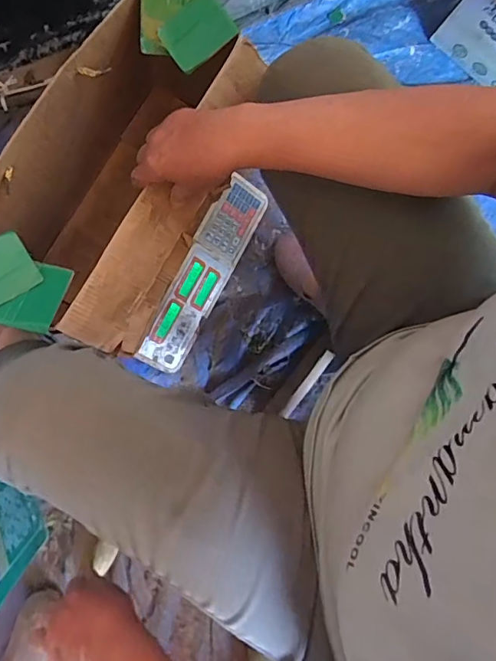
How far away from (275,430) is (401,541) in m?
0.23

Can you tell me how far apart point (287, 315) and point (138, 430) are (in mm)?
467

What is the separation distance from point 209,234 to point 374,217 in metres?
0.34

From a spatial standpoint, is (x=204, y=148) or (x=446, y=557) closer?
(x=446, y=557)

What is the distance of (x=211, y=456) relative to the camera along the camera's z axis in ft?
1.34

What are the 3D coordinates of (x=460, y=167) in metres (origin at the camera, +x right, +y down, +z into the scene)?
(0.153, -0.123, 0.366)

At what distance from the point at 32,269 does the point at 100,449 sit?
198 millimetres

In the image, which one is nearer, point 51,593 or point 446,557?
point 446,557

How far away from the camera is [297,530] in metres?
0.44

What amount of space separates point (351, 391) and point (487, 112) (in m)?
0.23

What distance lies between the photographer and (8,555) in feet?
2.10

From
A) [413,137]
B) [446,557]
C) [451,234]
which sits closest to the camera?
[446,557]

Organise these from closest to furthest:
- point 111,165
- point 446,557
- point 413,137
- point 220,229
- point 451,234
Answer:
1. point 446,557
2. point 413,137
3. point 451,234
4. point 111,165
5. point 220,229

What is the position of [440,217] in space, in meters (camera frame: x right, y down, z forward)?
(0.166, -0.104, 0.446)

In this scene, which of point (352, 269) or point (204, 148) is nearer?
point (204, 148)

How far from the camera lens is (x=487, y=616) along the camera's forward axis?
23.5 cm

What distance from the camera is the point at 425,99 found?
1.173 feet

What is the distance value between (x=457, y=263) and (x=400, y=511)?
237 millimetres

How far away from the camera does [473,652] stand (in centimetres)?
23.1

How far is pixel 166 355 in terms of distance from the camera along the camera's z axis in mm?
759

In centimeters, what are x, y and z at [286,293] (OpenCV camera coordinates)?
(5.7, -6.9, 81.2)

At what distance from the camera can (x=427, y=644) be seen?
250 mm

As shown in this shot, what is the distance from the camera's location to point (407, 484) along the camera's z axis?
0.31 metres
